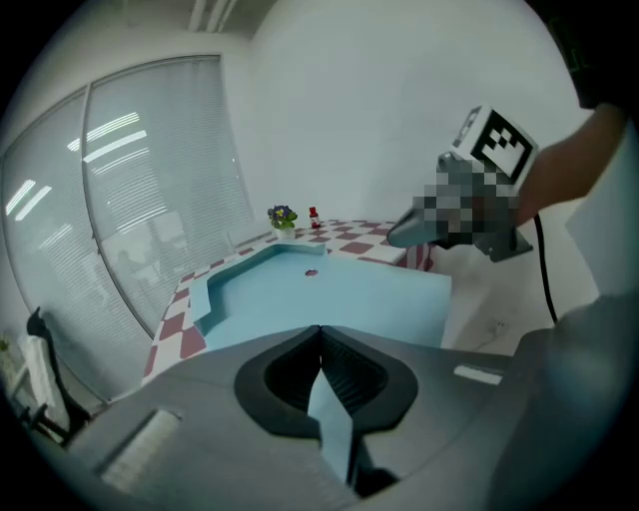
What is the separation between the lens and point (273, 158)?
3.192ft

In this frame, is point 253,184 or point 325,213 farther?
point 253,184

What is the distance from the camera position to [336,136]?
57.1 cm

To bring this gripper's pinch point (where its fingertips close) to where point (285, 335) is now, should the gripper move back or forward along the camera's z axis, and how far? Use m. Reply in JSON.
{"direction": "back", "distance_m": 0.019}

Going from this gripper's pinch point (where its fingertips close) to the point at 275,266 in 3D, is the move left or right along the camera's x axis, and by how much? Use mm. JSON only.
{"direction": "left", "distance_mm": 128}

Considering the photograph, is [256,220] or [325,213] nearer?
[325,213]

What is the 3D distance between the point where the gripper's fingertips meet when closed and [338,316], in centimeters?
9.6

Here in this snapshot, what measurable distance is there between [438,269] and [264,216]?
43.47 inches

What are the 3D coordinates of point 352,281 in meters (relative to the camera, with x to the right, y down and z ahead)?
(0.061, 0.051, 0.265)

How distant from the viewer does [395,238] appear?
0.177 meters

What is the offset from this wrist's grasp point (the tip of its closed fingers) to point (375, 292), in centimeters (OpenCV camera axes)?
(8.2, 0.9, 11.5)

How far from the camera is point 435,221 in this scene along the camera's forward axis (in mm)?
134

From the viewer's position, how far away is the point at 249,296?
0.288 m

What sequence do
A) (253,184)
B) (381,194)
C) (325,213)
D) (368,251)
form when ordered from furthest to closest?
(253,184)
(325,213)
(381,194)
(368,251)

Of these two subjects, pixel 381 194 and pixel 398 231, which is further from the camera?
pixel 381 194

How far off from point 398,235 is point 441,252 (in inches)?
17.48

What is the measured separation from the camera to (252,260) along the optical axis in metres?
0.433

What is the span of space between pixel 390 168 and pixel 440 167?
16.74 inches

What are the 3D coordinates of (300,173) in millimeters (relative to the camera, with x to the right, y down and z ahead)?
(-114, -486, 840)

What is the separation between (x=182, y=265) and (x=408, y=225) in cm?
118.2

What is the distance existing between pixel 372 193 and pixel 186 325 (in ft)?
2.369

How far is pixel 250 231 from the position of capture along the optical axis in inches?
39.49

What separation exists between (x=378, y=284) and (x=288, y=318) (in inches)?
6.15

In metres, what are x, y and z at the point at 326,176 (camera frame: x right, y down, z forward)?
(0.040, -0.393, 0.713)

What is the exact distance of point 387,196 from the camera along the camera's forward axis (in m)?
0.536

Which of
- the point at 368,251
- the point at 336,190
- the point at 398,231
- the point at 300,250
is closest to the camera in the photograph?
the point at 398,231

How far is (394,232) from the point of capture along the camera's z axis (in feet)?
0.575
